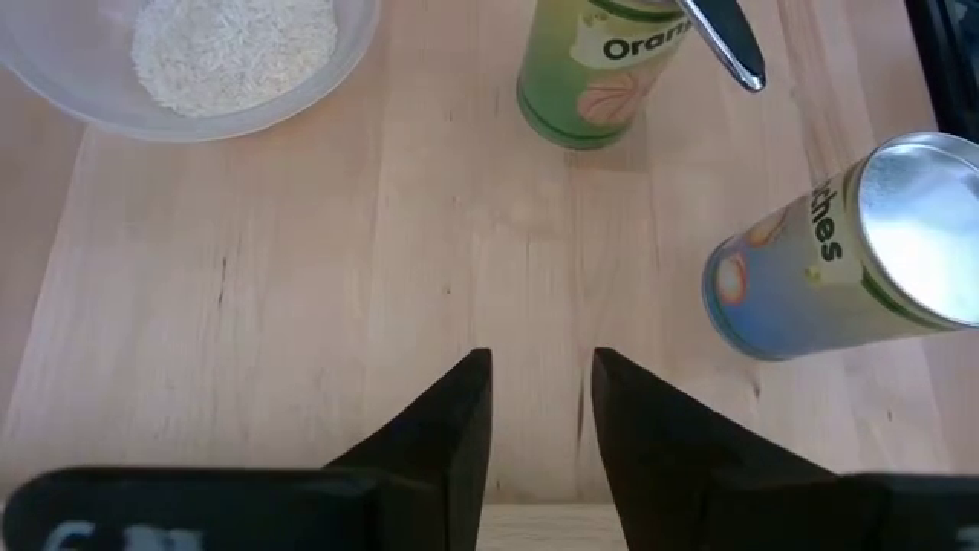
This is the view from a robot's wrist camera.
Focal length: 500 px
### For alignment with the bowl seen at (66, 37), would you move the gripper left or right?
left

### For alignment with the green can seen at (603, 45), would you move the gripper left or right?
right

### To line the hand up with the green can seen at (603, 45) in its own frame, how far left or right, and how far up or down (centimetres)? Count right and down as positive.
[3.2, -7.6]

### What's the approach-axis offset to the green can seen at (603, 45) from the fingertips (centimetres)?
11.7

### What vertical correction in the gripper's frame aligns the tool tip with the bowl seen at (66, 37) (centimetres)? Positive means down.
-8.2

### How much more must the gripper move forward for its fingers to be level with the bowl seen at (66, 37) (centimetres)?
14.0

